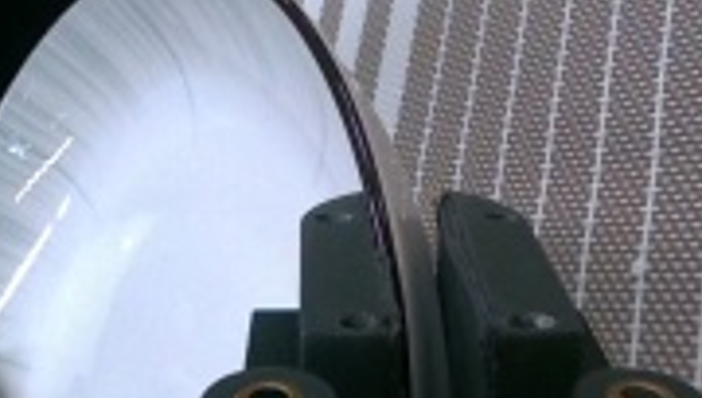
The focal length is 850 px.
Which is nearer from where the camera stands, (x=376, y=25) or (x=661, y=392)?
(x=661, y=392)

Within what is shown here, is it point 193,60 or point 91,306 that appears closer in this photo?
point 193,60

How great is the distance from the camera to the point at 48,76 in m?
0.18

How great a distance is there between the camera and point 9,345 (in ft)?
0.67

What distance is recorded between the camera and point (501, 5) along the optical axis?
0.21 m

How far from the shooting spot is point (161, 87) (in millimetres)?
173

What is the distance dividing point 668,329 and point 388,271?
0.282ft

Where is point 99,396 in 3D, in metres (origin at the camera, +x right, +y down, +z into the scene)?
(-0.055, 0.043, 0.184)

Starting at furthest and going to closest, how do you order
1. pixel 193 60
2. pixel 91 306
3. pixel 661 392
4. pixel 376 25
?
1. pixel 376 25
2. pixel 91 306
3. pixel 193 60
4. pixel 661 392

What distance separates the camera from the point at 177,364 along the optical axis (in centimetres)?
16.6

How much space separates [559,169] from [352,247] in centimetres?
10.2

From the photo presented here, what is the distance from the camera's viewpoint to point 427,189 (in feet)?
0.69

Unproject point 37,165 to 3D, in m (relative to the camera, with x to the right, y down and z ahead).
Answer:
(-0.072, -0.008, 0.194)

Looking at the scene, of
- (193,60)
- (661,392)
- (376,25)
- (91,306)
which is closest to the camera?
(661,392)

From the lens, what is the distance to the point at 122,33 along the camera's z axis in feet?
0.56

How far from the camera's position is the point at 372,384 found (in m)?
0.08

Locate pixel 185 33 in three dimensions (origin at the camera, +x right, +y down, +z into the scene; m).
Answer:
(-0.032, -0.032, 0.163)

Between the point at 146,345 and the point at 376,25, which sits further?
the point at 376,25

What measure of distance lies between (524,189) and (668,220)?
1.41 inches

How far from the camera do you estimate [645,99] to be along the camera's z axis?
17.2 centimetres

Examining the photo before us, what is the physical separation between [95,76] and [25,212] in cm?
4.1

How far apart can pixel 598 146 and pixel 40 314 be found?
0.438 ft

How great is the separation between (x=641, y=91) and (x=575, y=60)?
20 millimetres
